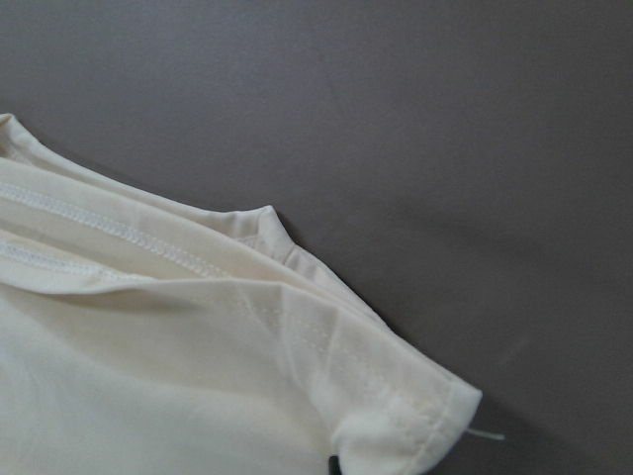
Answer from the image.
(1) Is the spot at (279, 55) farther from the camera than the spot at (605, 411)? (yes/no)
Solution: yes
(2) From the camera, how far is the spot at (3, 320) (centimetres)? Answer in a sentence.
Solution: The spot at (3, 320) lies at roughly 22.4cm from the camera.
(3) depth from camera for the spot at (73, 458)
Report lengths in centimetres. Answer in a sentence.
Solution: The spot at (73, 458) lies at roughly 22.1cm from the camera.
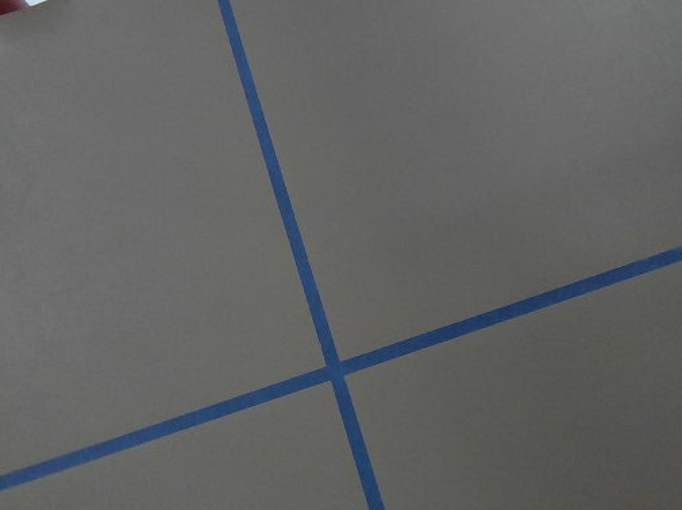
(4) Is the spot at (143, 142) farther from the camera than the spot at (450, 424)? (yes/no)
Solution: yes
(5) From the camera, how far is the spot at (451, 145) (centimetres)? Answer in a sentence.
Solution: The spot at (451, 145) lies at roughly 48.8cm from the camera.
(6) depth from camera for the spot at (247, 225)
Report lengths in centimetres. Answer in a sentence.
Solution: The spot at (247, 225) lies at roughly 49.0cm from the camera.
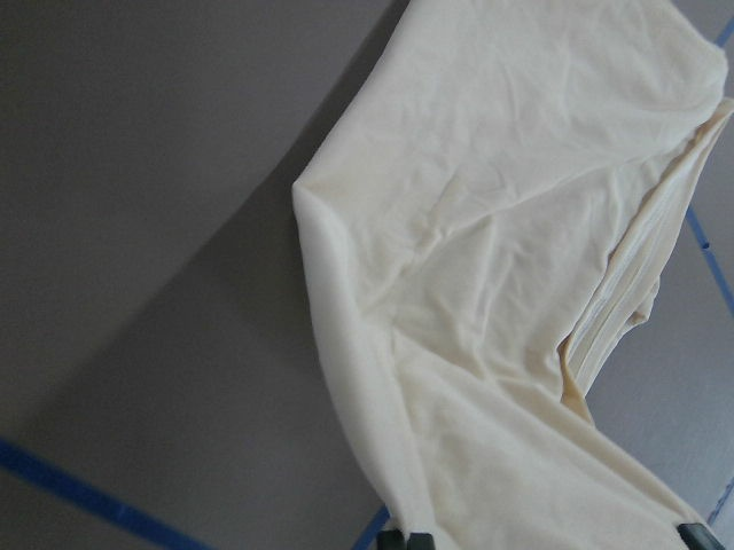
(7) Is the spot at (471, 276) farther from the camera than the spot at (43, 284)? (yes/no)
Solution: yes
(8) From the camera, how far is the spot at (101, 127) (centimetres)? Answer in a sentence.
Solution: The spot at (101, 127) lies at roughly 22.0cm from the camera.
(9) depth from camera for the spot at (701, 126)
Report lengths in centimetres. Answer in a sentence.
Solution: The spot at (701, 126) lies at roughly 40.8cm from the camera.
